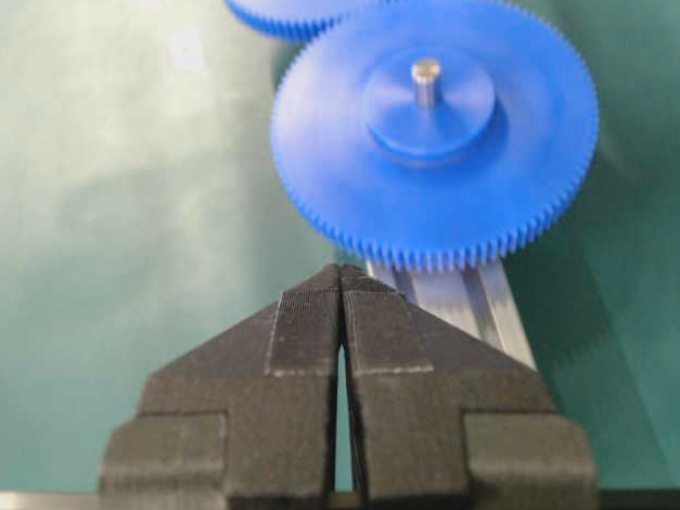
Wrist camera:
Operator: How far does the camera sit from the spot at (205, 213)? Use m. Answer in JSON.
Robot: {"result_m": 0.386}
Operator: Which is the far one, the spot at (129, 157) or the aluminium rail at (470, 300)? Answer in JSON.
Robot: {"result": "spot at (129, 157)"}
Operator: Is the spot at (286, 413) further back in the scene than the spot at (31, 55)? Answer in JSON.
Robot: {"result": false}
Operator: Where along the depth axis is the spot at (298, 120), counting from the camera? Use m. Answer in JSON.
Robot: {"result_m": 0.329}
